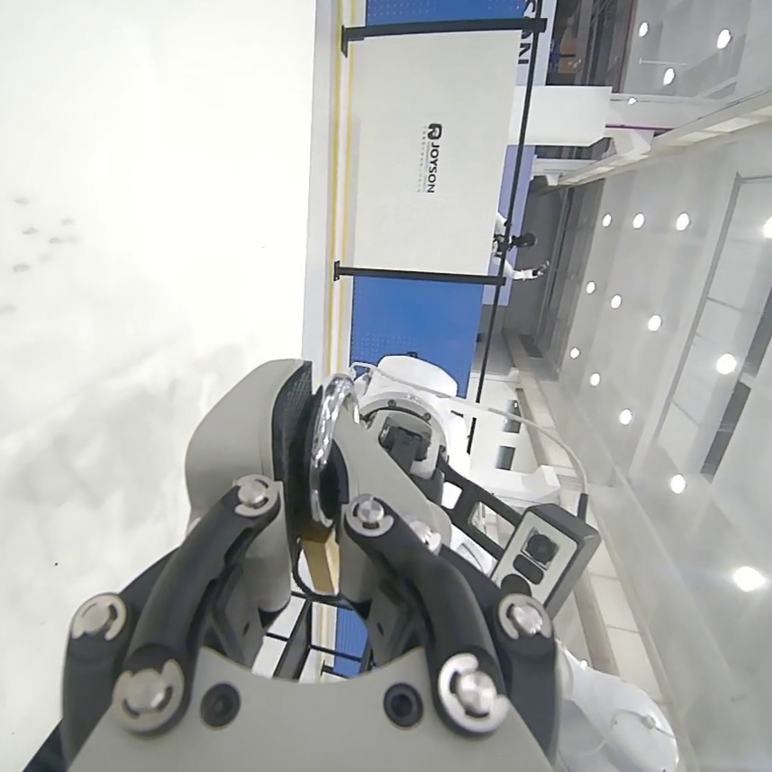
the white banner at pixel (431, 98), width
103.0 cm.
